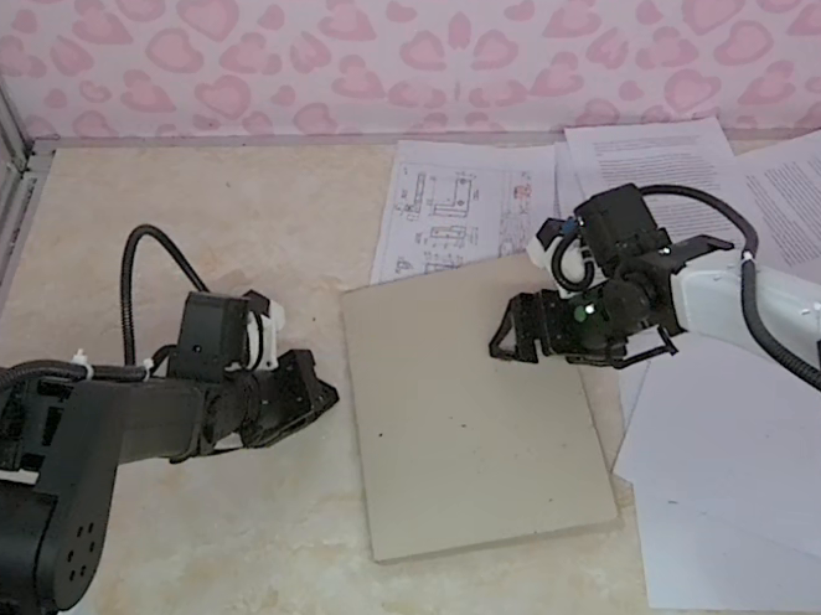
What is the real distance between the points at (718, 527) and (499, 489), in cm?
21.2
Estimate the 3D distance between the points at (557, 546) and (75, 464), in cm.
52.4
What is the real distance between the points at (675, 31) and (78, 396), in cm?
86.6
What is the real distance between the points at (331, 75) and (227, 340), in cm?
47.0
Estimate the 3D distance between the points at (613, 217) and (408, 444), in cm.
31.2
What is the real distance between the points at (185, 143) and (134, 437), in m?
0.691
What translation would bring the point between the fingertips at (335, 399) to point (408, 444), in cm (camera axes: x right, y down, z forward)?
7.8, 3.4, -5.7
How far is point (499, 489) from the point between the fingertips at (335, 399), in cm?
19.7
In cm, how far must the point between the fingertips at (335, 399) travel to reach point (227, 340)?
20.1
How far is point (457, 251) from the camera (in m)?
1.110
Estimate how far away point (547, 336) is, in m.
0.876
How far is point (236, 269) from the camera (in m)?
1.106
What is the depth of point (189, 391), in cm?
71.1
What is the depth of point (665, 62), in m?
1.181
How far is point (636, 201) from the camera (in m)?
0.829
